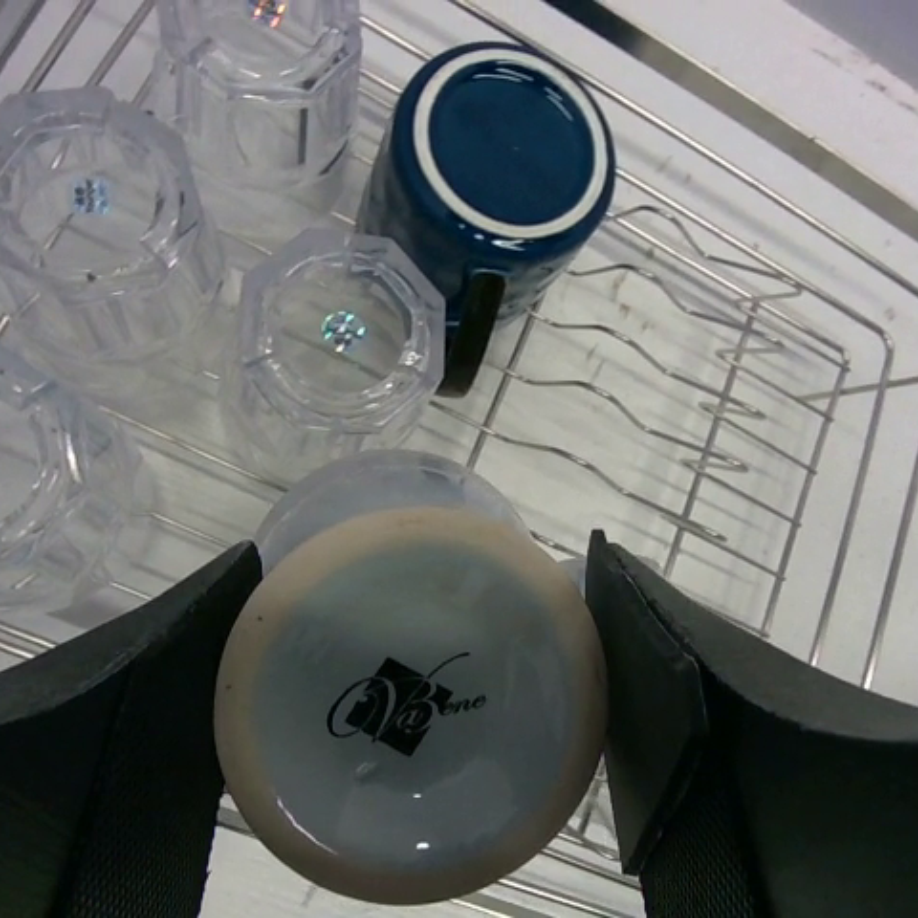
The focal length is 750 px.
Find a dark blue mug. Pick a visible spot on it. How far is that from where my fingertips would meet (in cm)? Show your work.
Where the fingertips would meet: at (423, 588), depth ~ 14.8 cm
Dark blue mug: at (492, 163), depth ~ 25.3 cm
Ahead = object depth - fingertip depth = 25.3 - 14.8 = 10.5 cm
Right of the fingertips ~ 1.7 cm
Down from the fingertips ~ -12.7 cm
Straight-line distance = sqrt(ahead**2 + right**2 + down**2) = sqrt(10.5**2 + 1.7**2 + (-12.7)**2) = 16.6 cm
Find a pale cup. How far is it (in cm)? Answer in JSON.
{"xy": [406, 737], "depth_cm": 11.1}
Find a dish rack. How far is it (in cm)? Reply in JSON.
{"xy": [798, 393], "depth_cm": 41.6}
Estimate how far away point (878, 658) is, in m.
0.407
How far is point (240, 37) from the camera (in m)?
0.236
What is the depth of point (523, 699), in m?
0.112
